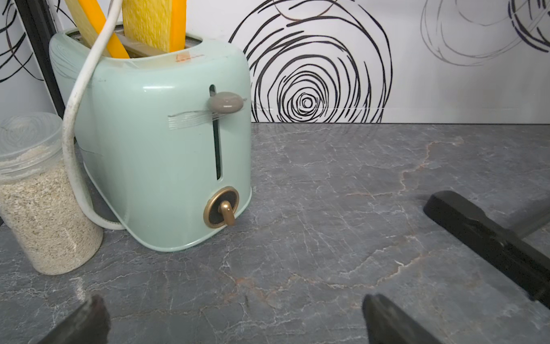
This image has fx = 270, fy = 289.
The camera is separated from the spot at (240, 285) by 9.5 inches.
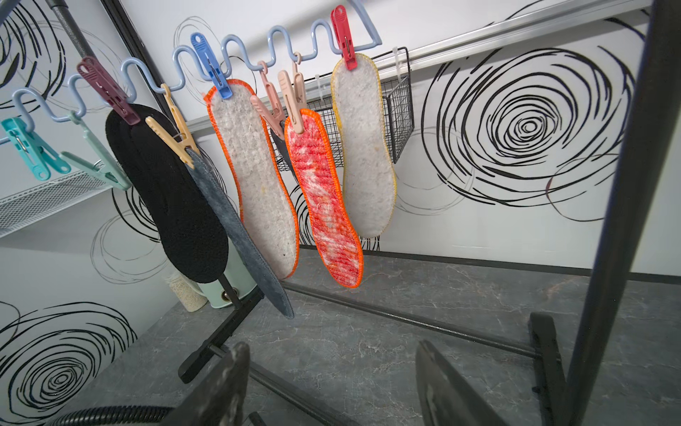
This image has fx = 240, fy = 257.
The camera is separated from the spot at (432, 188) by 21.0 inches.
